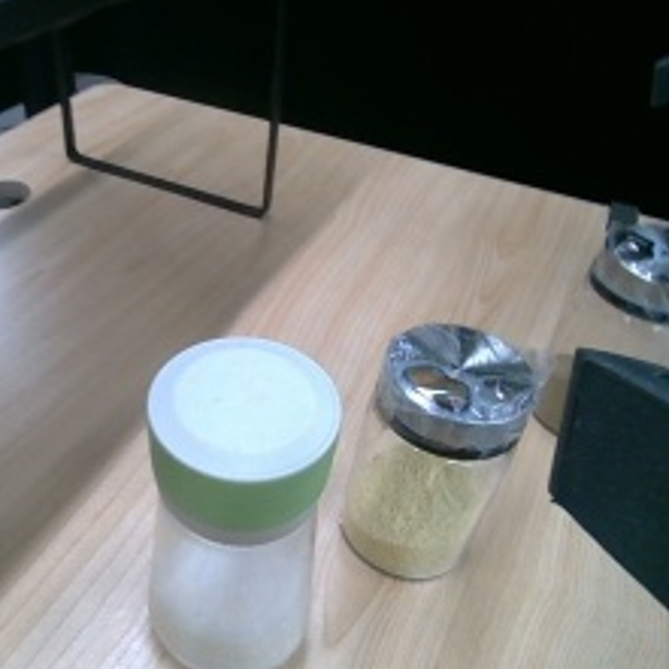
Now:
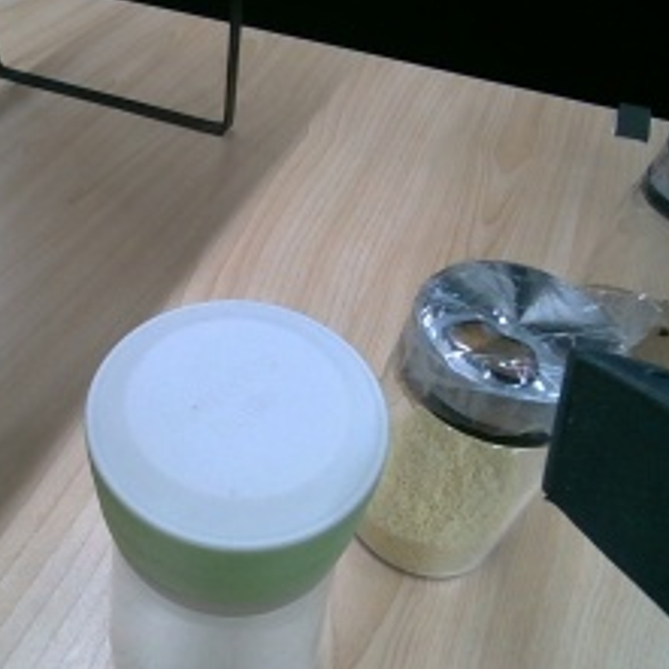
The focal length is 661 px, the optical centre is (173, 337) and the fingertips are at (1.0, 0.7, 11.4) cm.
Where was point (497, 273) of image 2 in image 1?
[448, 333]
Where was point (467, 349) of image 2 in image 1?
[420, 385]
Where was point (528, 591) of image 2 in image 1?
[487, 595]
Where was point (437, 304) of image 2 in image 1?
[400, 352]
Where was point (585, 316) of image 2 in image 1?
[509, 364]
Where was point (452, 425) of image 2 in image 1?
[411, 444]
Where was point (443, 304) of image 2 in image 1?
[405, 353]
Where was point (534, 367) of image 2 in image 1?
[467, 399]
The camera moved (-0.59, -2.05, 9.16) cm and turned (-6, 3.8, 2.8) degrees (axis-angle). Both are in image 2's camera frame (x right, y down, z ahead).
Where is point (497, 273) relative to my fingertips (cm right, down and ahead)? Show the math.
In image 1: (448, 333)
Lens distortion: small
Without the rotation = (448, 333) rotated by (6, -3.8, -2.8) degrees = (397, 252)
Parallax in x = 397 − 497 = -100 px
Pixels from centre = 397 − 173 = 224 px
Depth = (focal length × move right − pixels from centre × move ahead) / parallax = (661 × (-0.59) − 224 × 9.16) / (-100) = (-389.99 − 2051.84) / (-100) = -2441.83 / (-100) = 24.4 cm
Right of the camera = (x − centre x) × depth / focal length = (497 − 173) × 24.4 / 661 = 12.0 cm
Down from the camera = (y − centre y) × depth / focal length = (273 − 337) × 24.4 / 661 = -2.4 cm
Offset = (right, down, depth) − fingertips = (12.0, -2.4, 24.4) − (1.0, 0.7, 11.4) = (11.0, -3.1, 13.0) cm
Between the fingers? no
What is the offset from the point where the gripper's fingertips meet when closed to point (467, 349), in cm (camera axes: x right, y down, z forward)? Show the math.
In image 1: (420, 385)
Lens distortion: small
Without the rotation = (420, 385) rotated by (6, -3.8, -2.8) degrees = (371, 305)
Parallax in x = 371 − 467 = -96 px
Pixels from centre = 371 − 173 = 198 px
Depth = (focal length × move right − pixels from centre × move ahead) / parallax = (661 × (-0.59) − 198 × 9.16) / (-96) = (-389.99 − 1813.68) / (-96) = -2203.67 / (-96) = 23.0 cm
Right of the camera = (x − centre x) × depth / focal length = (467 − 173) × 23.0 / 661 = 10.2 cm
Down from the camera = (y − centre y) × depth / focal length = (349 − 337) × 23.0 / 661 = 0.4 cm
Offset = (right, down, depth) − fingertips = (10.2, 0.4, 23.0) − (1.0, 0.7, 11.4) = (9.2, -0.3, 11.6) cm
Between the fingers? no
